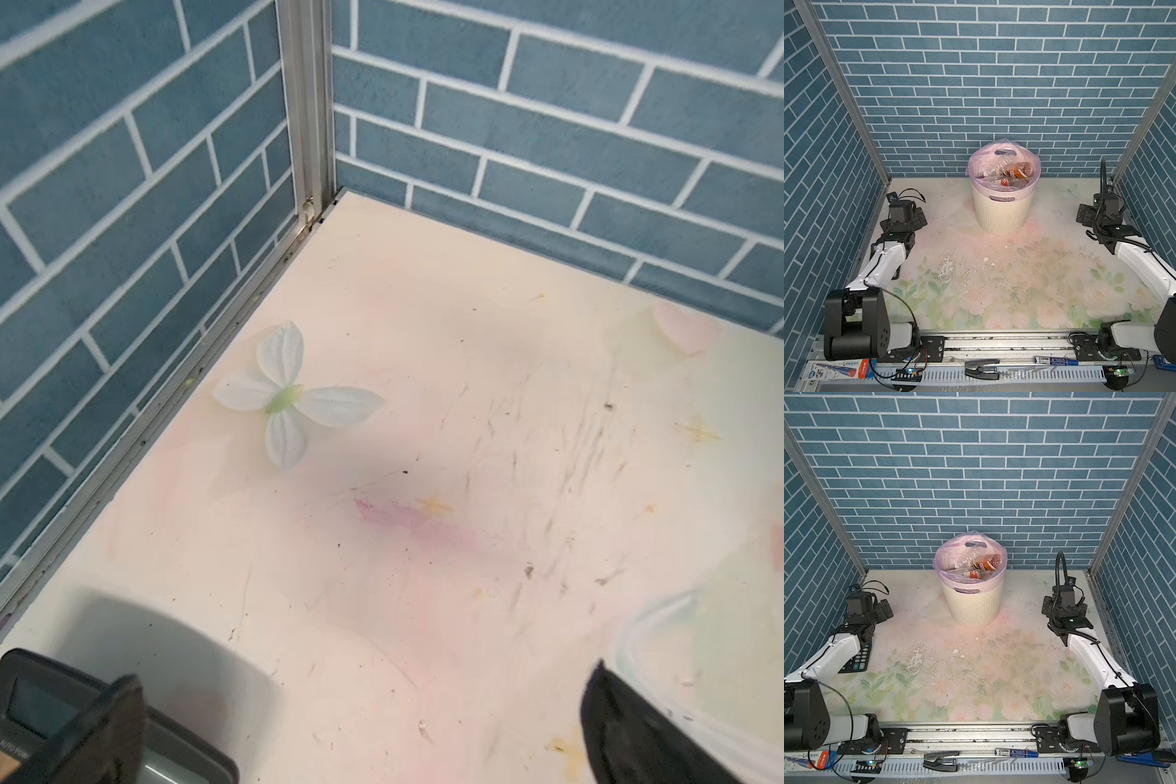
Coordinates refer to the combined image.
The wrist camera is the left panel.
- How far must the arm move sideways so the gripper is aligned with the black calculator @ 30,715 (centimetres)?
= 14.0 to the left
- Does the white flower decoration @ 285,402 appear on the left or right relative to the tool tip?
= left
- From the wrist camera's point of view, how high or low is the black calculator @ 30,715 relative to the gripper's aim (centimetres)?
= 9.8 down
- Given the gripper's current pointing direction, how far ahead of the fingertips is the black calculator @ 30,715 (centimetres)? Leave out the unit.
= 6.0
